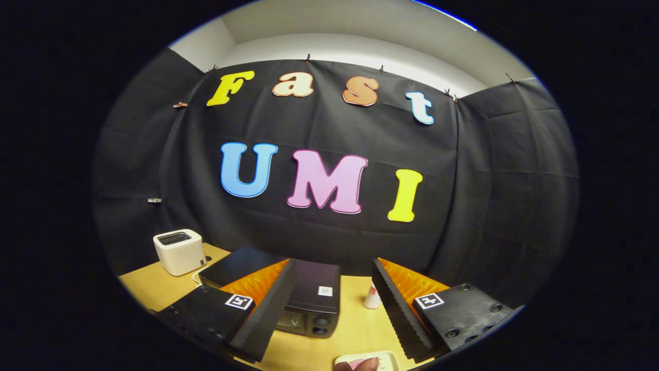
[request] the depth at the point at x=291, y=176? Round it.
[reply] I'd say 80cm.
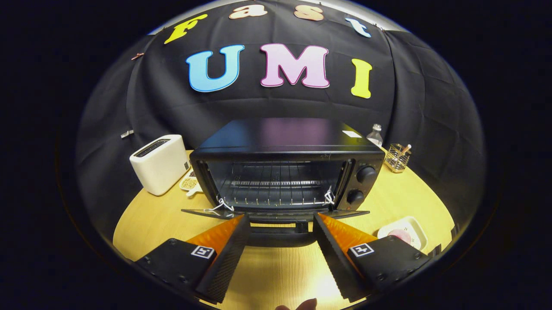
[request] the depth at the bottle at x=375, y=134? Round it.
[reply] I'd say 41cm.
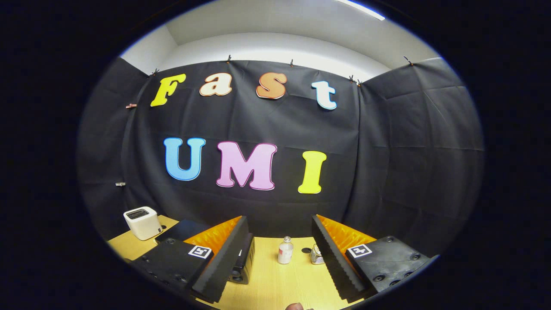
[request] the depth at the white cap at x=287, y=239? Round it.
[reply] I'd say 48cm.
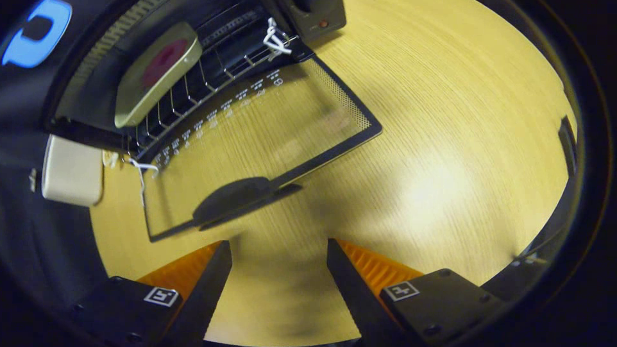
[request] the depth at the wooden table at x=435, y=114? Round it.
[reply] I'd say 16cm.
